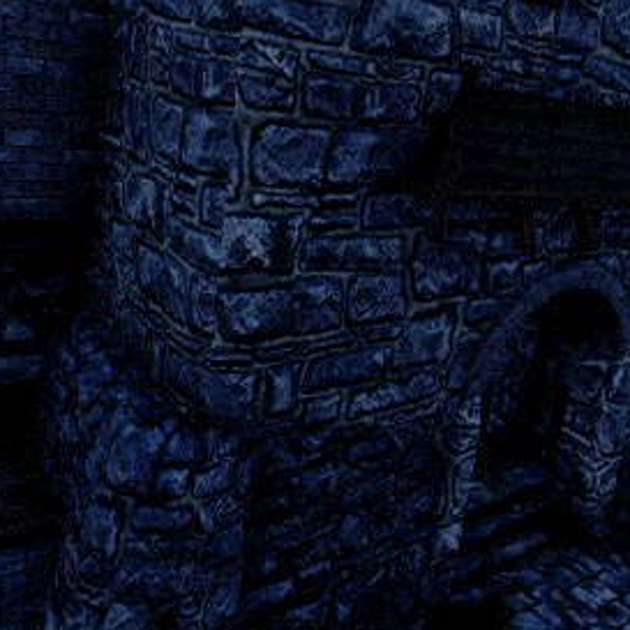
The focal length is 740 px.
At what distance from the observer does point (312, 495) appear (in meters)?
7.75

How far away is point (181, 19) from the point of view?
6609mm

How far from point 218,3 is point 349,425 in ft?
14.3

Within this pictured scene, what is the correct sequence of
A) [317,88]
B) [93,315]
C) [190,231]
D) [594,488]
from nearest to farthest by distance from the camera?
1. [317,88]
2. [190,231]
3. [93,315]
4. [594,488]

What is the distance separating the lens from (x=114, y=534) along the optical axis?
6.81 metres

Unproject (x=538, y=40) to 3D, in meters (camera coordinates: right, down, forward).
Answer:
(2.42, -2.97, 7.48)

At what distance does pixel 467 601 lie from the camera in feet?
32.0

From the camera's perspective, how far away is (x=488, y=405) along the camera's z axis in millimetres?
13889

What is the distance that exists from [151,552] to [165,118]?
3.84 m

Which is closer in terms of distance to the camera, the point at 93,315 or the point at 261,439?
the point at 261,439

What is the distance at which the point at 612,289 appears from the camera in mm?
9632

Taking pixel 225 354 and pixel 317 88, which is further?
pixel 225 354

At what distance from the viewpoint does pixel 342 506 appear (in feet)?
26.3

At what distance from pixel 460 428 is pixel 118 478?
153 inches

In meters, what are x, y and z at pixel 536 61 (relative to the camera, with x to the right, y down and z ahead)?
(2.41, -2.76, 7.57)

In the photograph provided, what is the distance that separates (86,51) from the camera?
27.1ft

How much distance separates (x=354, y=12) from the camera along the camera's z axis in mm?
6251

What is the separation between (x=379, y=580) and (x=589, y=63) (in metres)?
6.37

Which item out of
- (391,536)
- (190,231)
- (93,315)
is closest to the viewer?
(190,231)

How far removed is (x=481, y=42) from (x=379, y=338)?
126 inches

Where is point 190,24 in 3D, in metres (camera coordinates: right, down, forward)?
(-1.06, -2.54, 6.46)

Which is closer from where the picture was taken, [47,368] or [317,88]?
[317,88]

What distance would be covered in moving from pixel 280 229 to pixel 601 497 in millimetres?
7336
